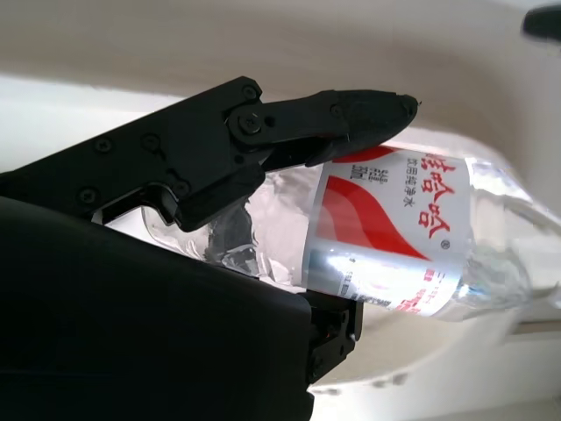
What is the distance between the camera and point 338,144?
96mm

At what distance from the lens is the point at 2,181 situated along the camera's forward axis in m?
0.061
